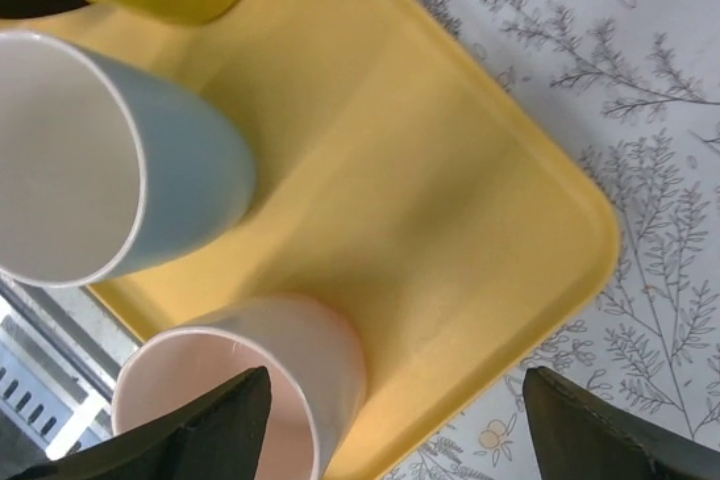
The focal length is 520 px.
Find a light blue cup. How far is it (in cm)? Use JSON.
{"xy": [109, 172], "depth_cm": 22.8}
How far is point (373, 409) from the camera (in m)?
0.277
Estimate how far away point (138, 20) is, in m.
0.253
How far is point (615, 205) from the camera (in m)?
0.234
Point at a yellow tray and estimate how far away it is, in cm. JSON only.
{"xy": [419, 207], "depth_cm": 24.8}
